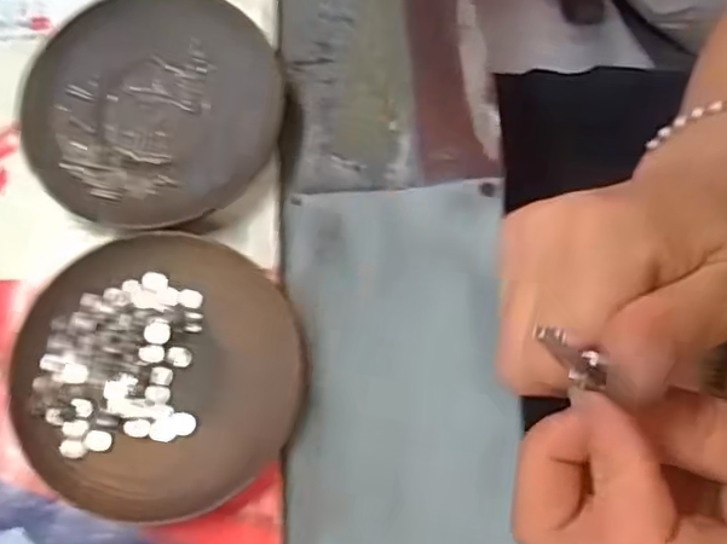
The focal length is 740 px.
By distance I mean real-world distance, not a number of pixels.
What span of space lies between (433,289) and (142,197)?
133 millimetres

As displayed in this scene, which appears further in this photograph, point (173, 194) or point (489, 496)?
point (173, 194)

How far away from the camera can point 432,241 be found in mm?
317

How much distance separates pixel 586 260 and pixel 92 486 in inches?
8.14

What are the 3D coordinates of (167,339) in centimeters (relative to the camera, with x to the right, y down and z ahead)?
(-8.2, 2.8, 30.6)

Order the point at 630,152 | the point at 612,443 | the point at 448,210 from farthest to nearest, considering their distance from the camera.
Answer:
the point at 630,152, the point at 448,210, the point at 612,443

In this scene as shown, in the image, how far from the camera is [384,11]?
0.361 meters

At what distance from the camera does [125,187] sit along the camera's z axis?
1.067 feet

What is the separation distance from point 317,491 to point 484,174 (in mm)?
156

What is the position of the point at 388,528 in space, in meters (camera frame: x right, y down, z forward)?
(0.010, 0.098, 0.282)

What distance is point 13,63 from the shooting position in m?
0.354

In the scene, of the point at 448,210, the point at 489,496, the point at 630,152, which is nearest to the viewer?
the point at 489,496

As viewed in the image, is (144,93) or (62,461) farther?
(144,93)

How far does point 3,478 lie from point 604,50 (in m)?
0.978

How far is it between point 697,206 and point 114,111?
250 mm

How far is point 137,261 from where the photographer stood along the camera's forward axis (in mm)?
313

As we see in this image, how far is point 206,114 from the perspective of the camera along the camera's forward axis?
0.338 meters

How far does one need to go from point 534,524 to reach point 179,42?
261 mm

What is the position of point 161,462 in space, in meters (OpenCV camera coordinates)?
(-0.080, 0.076, 0.291)

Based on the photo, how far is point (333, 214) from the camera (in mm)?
323

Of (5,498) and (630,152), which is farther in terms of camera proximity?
(630,152)

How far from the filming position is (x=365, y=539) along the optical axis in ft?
0.922

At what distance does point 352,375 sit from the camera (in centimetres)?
30.3
